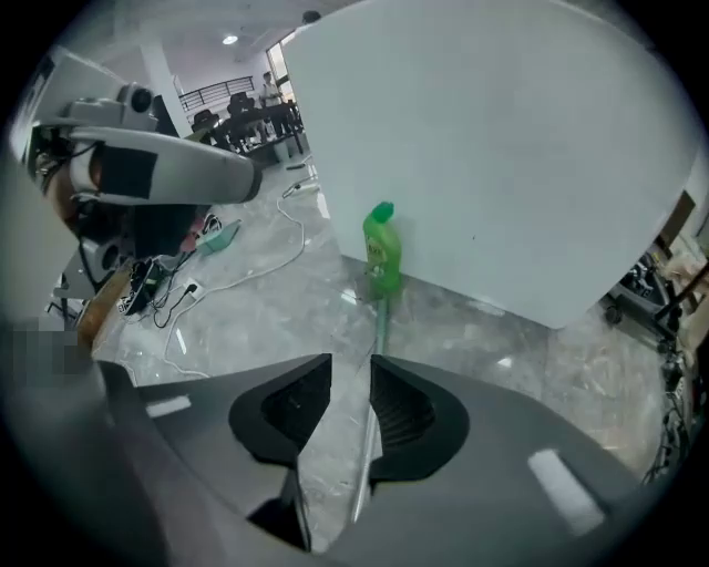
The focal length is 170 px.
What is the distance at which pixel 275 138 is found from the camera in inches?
65.41
